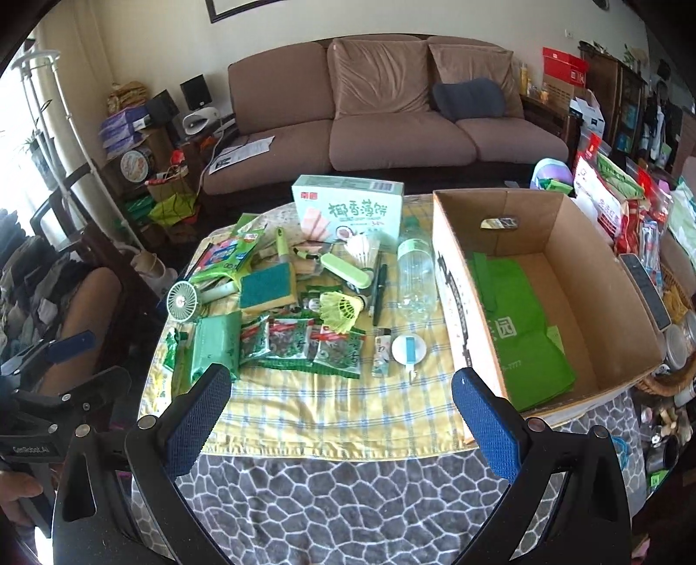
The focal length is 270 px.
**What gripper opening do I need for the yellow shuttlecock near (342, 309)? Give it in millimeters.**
roughly 61 mm

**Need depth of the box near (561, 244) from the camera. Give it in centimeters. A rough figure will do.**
It's about 38 cm away.

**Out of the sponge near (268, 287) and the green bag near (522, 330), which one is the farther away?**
The farther one is the sponge.

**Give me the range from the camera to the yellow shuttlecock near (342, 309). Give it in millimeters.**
That's 415 mm.

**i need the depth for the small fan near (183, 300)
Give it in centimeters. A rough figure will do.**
About 47 cm from the camera.

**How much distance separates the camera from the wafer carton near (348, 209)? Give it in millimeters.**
Around 468 mm.

